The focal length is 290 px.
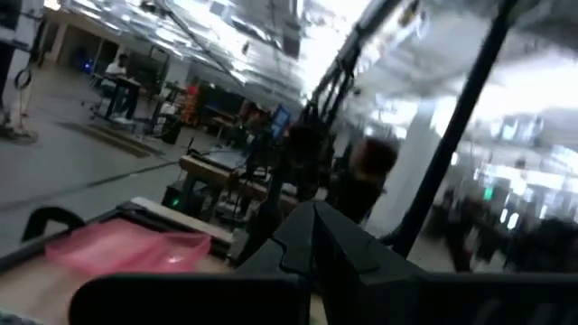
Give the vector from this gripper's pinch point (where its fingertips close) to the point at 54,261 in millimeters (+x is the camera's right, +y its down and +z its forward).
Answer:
(-434, 155, 410)

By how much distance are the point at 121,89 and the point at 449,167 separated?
241.22 inches

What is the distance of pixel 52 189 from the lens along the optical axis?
100.21 inches

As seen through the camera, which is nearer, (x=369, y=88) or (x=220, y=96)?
(x=369, y=88)

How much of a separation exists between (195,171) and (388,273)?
72.18 inches

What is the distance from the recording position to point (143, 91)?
551.7cm

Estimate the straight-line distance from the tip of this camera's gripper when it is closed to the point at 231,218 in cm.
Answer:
279.8

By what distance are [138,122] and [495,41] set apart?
19.726ft

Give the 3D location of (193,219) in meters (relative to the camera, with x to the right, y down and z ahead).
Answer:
(-0.308, 0.175, 0.927)

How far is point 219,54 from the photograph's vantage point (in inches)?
210.76

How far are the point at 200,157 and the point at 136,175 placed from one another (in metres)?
2.160

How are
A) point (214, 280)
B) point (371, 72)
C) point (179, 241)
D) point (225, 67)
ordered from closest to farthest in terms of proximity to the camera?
point (214, 280), point (179, 241), point (371, 72), point (225, 67)

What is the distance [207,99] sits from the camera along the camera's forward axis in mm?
5519

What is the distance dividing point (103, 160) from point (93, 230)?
3.632 meters

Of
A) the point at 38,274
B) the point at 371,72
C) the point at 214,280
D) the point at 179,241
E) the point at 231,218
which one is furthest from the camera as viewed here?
the point at 371,72

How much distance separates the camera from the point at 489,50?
0.716m

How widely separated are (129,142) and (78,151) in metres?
1.332

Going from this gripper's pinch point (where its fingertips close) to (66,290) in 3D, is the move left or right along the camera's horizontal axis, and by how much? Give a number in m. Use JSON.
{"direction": "left", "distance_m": 0.374}

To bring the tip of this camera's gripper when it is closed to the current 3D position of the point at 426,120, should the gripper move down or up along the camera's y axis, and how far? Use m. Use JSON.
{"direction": "up", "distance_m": 0.760}

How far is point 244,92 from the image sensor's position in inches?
214.44

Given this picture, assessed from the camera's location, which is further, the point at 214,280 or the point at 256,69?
the point at 256,69

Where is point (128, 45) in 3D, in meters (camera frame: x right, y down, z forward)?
(-3.037, -2.232, 5.428)

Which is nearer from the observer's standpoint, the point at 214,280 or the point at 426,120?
the point at 214,280

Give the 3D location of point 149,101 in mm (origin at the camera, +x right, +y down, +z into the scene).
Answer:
(-2712, -1212, 5582)

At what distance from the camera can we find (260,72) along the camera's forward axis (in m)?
5.328

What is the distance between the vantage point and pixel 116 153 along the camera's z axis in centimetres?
411.1

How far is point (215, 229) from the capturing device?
903 millimetres
